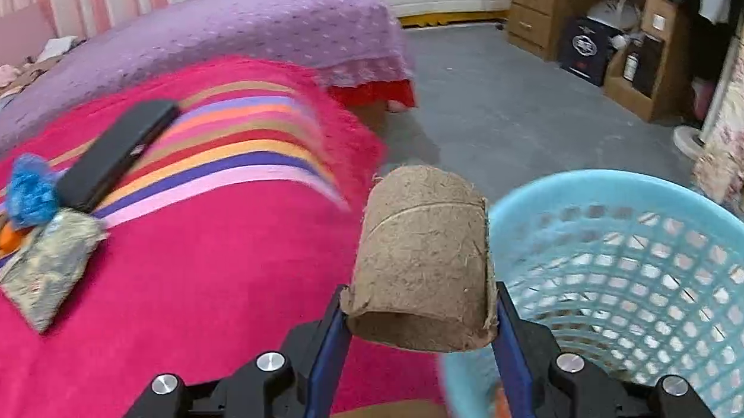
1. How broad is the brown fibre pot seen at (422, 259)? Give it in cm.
It measures about 4.3 cm.
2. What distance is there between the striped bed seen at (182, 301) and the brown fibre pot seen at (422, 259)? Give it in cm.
Around 13.4 cm.
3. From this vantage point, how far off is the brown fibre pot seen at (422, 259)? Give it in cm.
Around 10.3 cm.
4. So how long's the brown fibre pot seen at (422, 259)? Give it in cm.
around 6.2 cm
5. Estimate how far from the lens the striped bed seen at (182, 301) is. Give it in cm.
Close to 15.2 cm.
